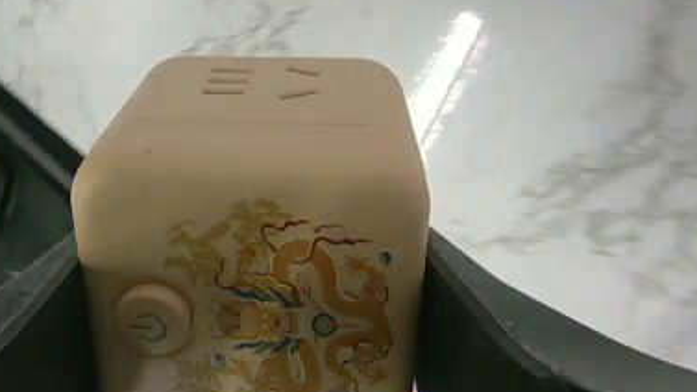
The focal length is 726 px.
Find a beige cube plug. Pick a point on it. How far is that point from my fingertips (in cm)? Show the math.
Where the fingertips would meet: pixel (257, 241), depth: about 14.9 cm
Beige cube plug: pixel (250, 231), depth: about 11.2 cm
Ahead = object depth - fingertip depth = 11.2 - 14.9 = -3.7 cm
Right of the fingertips: about -0.1 cm
Down from the fingertips: about -0.7 cm
Total distance = sqrt(ahead^2 + right^2 + down^2) = sqrt((-3.7)^2 + (-0.1)^2 + (-0.7)^2) = 3.8 cm
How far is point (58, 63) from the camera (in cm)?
45.0
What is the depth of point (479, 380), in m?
0.10
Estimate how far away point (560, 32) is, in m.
0.28
